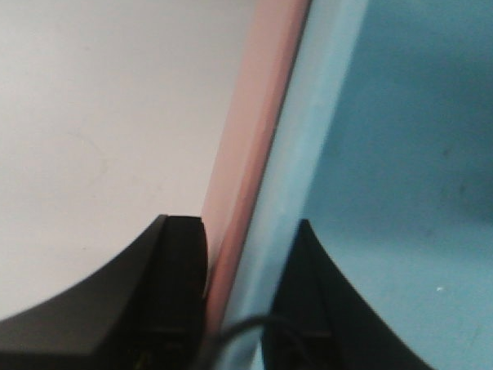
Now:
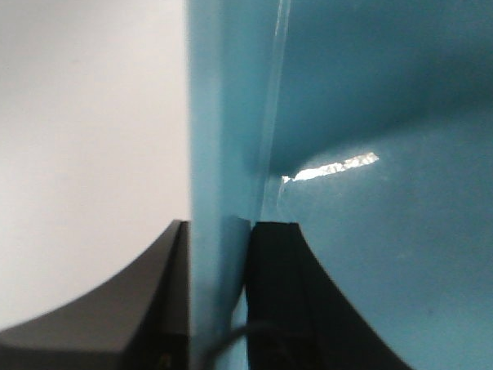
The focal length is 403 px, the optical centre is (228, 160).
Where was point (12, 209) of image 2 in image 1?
[64, 204]
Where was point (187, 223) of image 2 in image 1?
on the gripper
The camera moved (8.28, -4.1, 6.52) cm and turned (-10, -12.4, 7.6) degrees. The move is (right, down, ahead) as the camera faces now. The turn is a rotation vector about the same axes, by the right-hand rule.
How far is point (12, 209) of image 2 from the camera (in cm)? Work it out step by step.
Same point in image 1: (64, 204)
Lens distortion: small
With the camera's turn undone = (64, 204) rotated by (10, 12.4, -7.6) degrees = (162, 147)
Disparity in x = 162 − 12 = 150 px
Pixels from centre = 162 − 228 = -66 px
Depth = (focal length × move right − pixels from centre × move ahead) / disparity = (403 × 8.28 − (-66) × 6.52) / 150 = (3336.84 − (-430.32)) / 150 = 3767.16 / 150 = 25.1 cm
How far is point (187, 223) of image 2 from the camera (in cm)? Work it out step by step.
Same point in image 1: it moves with the camera, so can't triangulate
Estimated depth ≈ 11.8 cm
